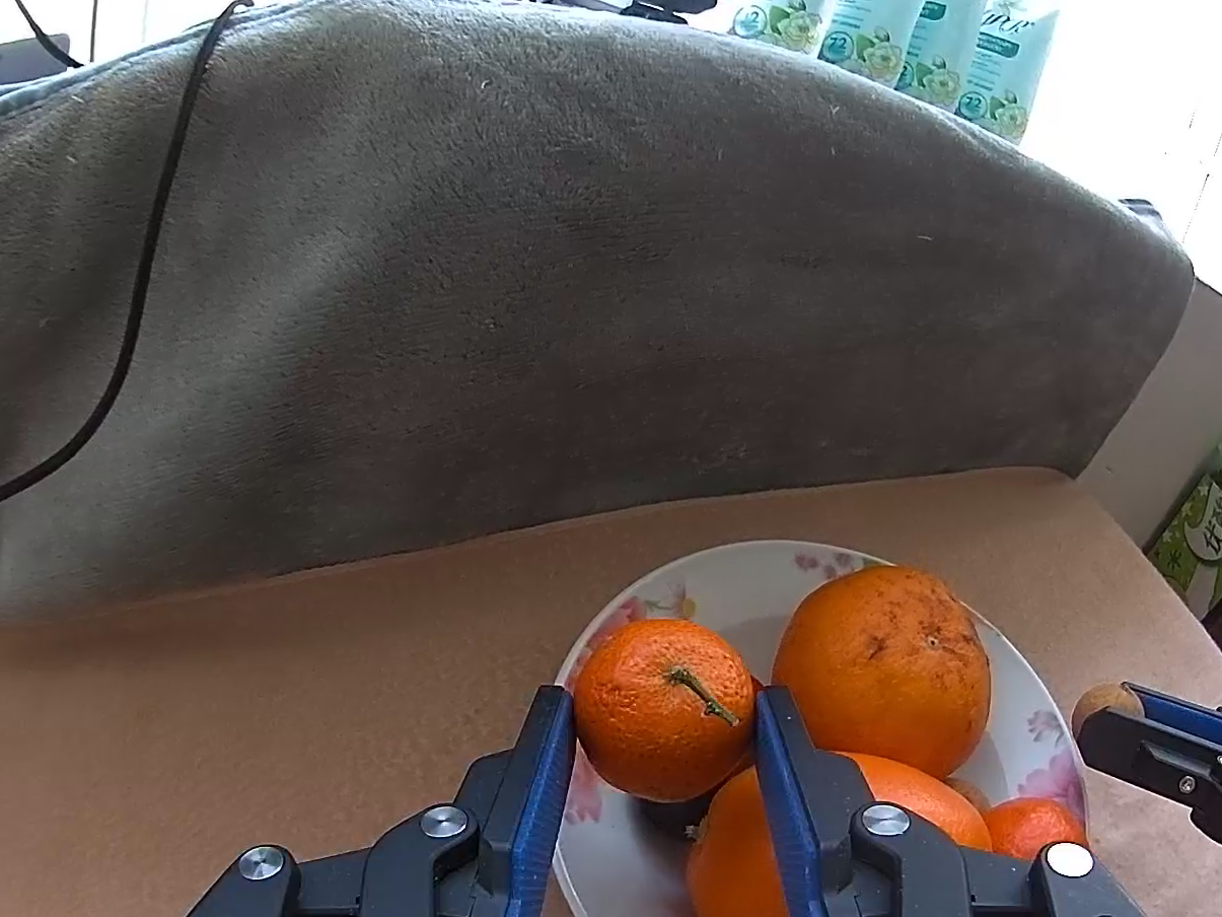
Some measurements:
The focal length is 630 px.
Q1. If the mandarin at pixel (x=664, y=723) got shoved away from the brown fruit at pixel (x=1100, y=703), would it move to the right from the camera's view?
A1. no

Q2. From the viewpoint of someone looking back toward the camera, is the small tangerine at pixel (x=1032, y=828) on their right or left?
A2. left

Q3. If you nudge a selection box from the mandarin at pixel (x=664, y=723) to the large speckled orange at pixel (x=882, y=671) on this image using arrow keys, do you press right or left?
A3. right

